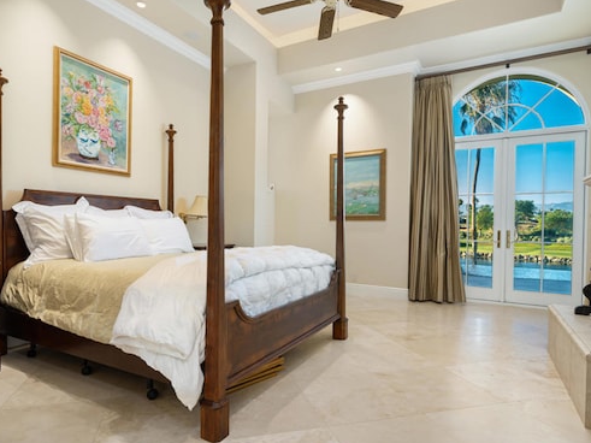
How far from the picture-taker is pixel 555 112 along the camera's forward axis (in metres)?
4.61

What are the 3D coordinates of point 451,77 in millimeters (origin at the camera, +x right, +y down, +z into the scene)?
(2107, -1957, 5025)

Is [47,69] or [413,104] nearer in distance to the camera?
[47,69]

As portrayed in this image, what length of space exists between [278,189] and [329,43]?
88.7 inches

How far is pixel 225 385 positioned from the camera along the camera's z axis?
1.76 meters

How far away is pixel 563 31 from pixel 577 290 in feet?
9.68

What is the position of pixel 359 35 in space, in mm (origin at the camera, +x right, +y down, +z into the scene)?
(806, -2389, 4660)

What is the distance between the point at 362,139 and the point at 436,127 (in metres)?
0.96

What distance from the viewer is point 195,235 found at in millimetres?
4714

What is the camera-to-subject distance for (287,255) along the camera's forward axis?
2556mm

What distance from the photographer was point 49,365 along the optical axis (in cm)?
253

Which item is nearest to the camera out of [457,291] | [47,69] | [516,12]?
[47,69]

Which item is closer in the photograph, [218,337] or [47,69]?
[218,337]

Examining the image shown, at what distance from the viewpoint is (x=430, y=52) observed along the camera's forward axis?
4.59 m

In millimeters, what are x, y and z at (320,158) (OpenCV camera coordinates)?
(374, -975, 5566)

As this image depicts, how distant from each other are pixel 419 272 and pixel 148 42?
4390 millimetres

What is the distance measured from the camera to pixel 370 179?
5206 millimetres

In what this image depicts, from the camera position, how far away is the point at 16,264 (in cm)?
276

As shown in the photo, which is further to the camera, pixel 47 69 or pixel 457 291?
pixel 457 291

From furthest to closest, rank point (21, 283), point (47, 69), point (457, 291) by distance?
point (457, 291)
point (47, 69)
point (21, 283)

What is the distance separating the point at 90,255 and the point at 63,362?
32.1 inches

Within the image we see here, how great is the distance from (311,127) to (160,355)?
14.9ft

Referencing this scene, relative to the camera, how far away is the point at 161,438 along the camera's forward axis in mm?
1707
